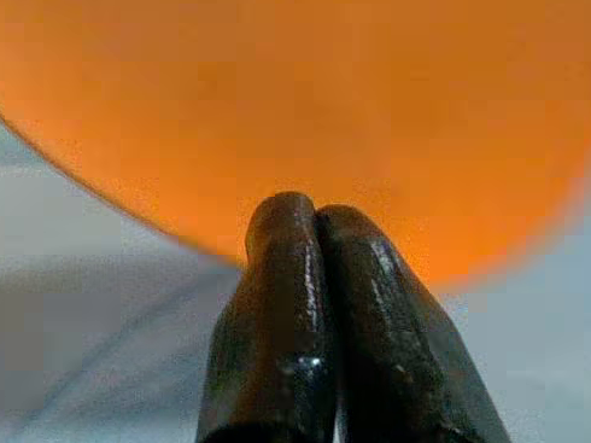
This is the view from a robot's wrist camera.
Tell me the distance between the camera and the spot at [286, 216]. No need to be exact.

8 cm

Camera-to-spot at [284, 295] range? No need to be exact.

6 cm

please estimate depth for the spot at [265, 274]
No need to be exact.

7 cm

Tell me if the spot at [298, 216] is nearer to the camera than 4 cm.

No

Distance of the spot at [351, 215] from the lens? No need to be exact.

9 cm

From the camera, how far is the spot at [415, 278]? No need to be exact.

7 cm

